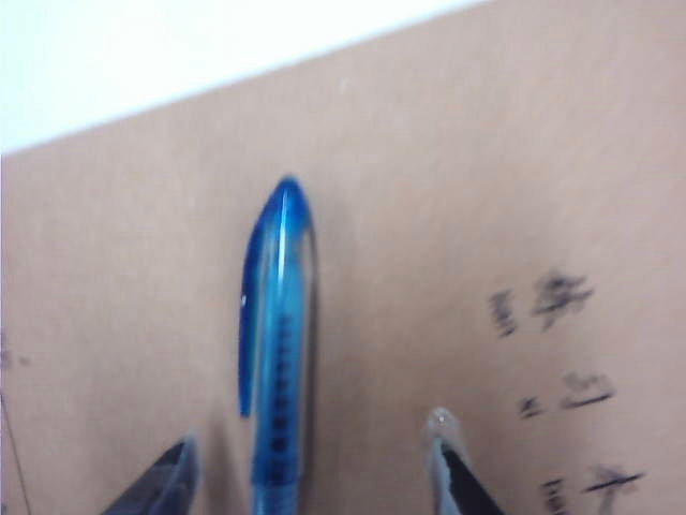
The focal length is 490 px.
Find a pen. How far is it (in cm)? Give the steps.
Pixel: (280, 258)
Edges: (239, 344), (307, 348)
Size in pixels = √((307 - 239)² + (348 - 344)²) = 68 px
True size ≈ 1.6 cm
Distance = focal length × true size / size in pixels = 490 × 1.6 / 68 = 11.5 cm
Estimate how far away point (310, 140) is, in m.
0.124
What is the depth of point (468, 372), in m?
0.119
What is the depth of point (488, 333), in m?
0.119
